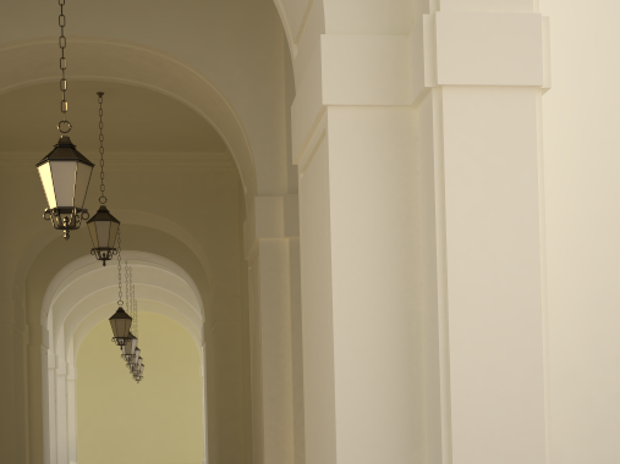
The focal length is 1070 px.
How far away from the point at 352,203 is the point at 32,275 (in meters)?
18.0

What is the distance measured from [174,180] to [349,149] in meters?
13.3

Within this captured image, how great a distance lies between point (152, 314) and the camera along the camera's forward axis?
148ft

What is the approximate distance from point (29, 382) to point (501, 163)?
60.8 feet

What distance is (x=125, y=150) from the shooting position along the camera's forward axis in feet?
63.5

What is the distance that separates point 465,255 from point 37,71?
285 inches

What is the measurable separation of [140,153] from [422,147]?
44.1 ft

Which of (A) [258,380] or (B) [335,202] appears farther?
(A) [258,380]

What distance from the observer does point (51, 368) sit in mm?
31906

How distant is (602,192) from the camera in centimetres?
832

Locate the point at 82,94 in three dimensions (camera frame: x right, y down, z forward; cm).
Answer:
(-335, -199, 1619)

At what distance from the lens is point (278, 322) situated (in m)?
10.9

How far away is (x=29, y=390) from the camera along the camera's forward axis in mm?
22987

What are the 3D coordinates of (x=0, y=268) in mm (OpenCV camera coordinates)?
(-5478, 631, 18965)

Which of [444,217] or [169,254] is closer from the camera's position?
[444,217]

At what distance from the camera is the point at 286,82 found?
1127cm

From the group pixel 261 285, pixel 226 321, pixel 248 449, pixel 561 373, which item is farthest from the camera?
pixel 226 321

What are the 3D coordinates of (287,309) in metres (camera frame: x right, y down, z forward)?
(-0.22, 0.79, 10.95)

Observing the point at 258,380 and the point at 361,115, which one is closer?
the point at 361,115

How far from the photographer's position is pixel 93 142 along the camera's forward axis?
1875cm

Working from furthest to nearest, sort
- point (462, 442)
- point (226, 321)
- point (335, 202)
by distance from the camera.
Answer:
point (226, 321), point (335, 202), point (462, 442)

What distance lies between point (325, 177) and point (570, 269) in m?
2.43

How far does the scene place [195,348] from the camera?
4562cm
